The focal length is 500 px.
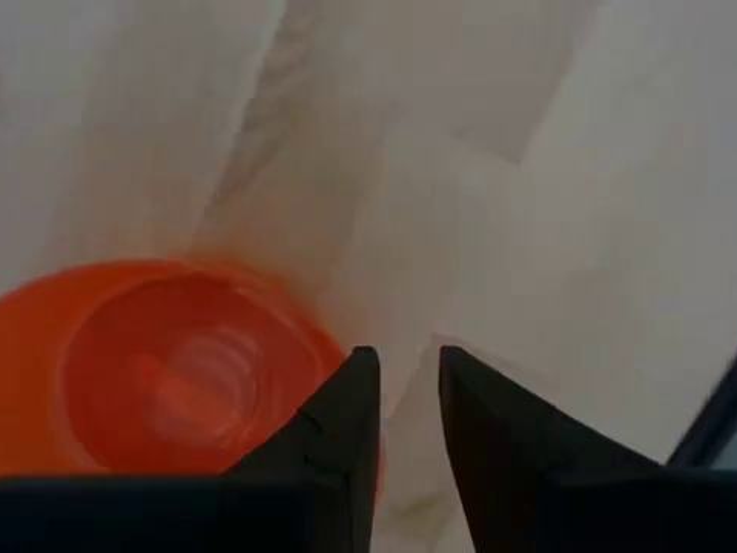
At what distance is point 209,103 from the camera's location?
0.507 ft

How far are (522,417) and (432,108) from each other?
0.120 meters

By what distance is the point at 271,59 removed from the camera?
15.4 cm

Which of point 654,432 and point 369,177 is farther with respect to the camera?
point 654,432

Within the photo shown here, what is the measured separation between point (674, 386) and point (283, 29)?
0.208 meters

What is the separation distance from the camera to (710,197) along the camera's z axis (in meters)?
0.189

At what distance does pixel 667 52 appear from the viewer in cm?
17.1

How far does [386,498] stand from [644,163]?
16.5cm

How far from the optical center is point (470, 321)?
18.9 centimetres

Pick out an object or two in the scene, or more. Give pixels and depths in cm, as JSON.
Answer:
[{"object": "small orange bowl", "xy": [134, 384], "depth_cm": 16.4}]

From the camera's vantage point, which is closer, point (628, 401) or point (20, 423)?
point (20, 423)

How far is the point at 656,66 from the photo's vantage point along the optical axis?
0.172m

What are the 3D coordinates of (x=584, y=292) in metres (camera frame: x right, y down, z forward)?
(0.084, 0.006, 0.192)

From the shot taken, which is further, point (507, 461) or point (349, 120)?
point (349, 120)

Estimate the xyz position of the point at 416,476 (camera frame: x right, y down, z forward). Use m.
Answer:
(0.020, 0.083, 0.205)

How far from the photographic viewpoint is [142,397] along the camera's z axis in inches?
6.47

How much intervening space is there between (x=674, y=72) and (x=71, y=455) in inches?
9.46

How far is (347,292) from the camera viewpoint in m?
0.179
